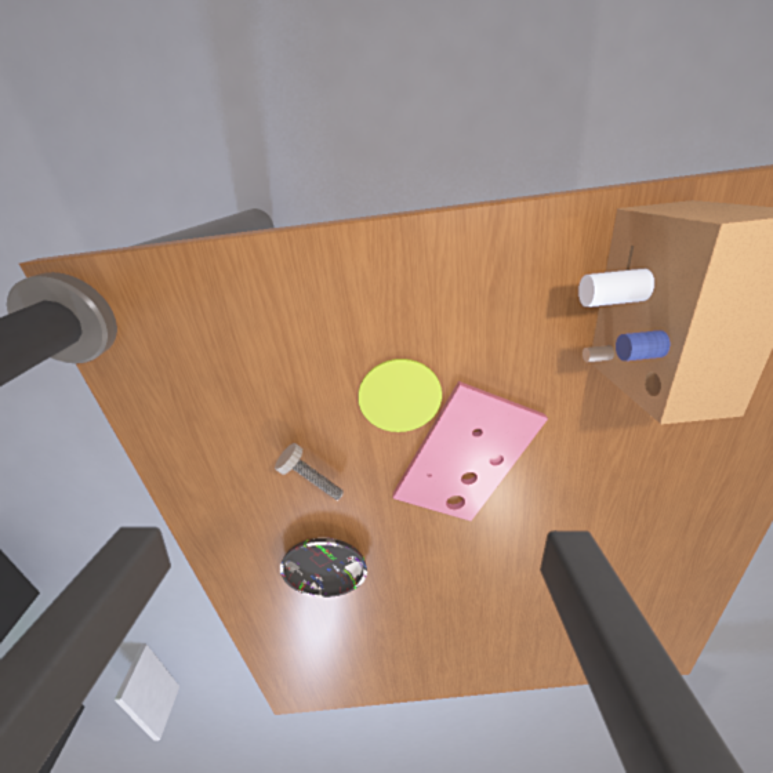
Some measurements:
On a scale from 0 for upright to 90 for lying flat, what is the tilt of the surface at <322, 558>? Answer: approx. 90 degrees
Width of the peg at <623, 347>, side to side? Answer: approx. 2.3cm
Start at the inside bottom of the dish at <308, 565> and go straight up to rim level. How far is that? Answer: approx. 1.6cm
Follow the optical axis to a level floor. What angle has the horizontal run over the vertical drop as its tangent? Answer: approx. 29 degrees
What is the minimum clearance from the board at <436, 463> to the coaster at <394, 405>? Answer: approx. 0.6cm
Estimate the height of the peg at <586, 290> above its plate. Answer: approx. 5.0cm
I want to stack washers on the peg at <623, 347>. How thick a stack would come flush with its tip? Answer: approx. 3.1cm
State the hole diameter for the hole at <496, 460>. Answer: approx. 1.9cm
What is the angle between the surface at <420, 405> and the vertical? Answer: approx. 90 degrees
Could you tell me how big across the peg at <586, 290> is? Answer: approx. 2.7cm
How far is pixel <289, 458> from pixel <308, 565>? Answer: approx. 23.4cm
